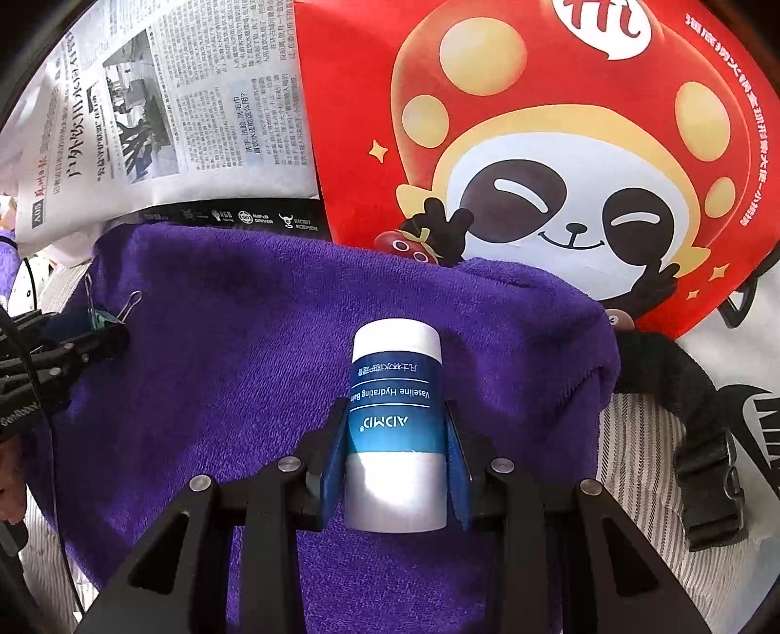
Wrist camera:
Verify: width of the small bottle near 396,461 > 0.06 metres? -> No.
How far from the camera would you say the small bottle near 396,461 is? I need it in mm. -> 85 millimetres.
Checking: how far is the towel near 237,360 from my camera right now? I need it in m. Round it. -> 0.14 metres.
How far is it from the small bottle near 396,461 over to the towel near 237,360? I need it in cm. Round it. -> 10 centimetres.
